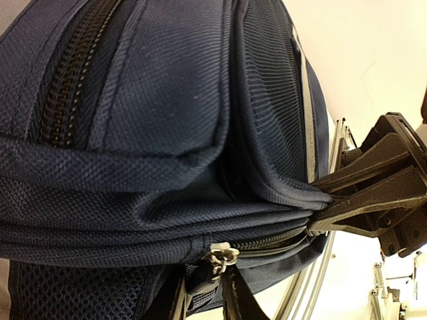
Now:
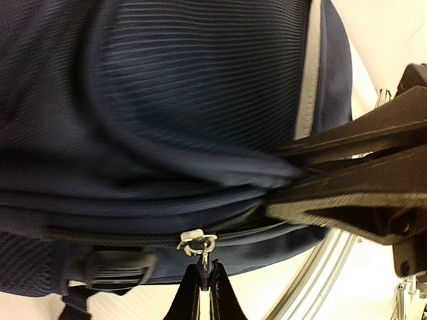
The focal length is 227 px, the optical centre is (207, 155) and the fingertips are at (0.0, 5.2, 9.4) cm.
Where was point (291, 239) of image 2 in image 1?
[302, 255]
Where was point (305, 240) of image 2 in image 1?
[311, 254]
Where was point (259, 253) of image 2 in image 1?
[286, 267]
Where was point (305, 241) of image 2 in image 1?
[311, 255]
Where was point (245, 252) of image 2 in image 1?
[278, 267]
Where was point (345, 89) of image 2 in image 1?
[325, 132]
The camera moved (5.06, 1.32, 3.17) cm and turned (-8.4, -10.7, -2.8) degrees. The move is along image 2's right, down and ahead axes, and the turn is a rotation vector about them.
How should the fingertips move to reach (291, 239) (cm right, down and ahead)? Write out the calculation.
Match in image 1: (302, 255)
Lens distortion: too large to triangulate
Depth by eye ≈ 11.9 cm
Right of the camera ≈ 4.8 cm
Down from the camera ≈ 4.8 cm
Offset = (right, down, depth) - fingertips = (4.8, 4.8, 11.9) - (0.0, 5.2, 9.4) = (4.8, -0.4, 2.5) cm
Would closing now pinch that exact spot? no
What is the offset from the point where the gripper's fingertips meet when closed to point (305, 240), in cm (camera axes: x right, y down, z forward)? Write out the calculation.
Match in image 1: (311, 254)
Lens distortion: too large to triangulate
Depth by eye ≈ 12.3 cm
Right of the camera ≈ 6.0 cm
Down from the camera ≈ 5.1 cm
Offset = (right, down, depth) - fingertips = (6.0, 5.1, 12.3) - (0.0, 5.2, 9.4) = (6.0, -0.1, 2.9) cm
Would closing now pinch that exact spot? no
